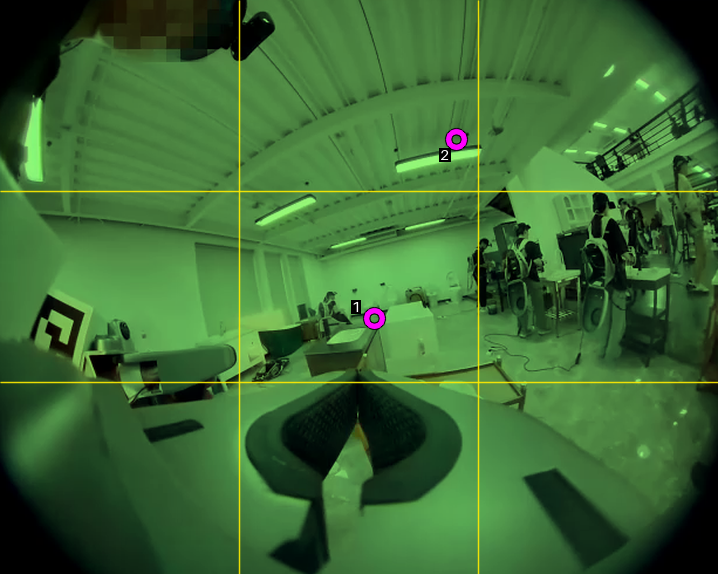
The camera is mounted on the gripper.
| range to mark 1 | 19.1 ft |
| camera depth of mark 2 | 6.2 ft |
